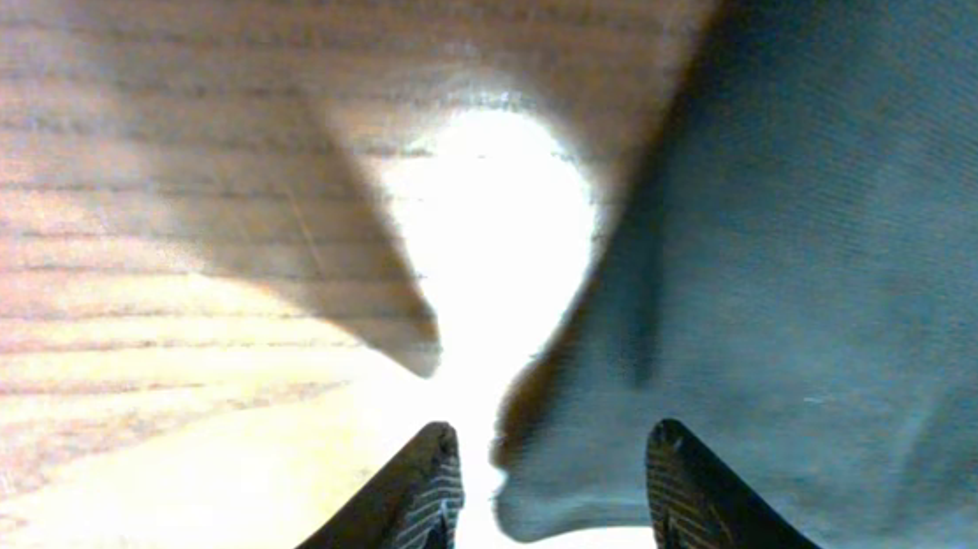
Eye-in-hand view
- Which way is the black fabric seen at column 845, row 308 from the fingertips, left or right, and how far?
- Right: 5.2 cm
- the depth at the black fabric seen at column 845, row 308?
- 10.0 cm
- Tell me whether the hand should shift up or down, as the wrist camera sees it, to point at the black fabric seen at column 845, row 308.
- Up
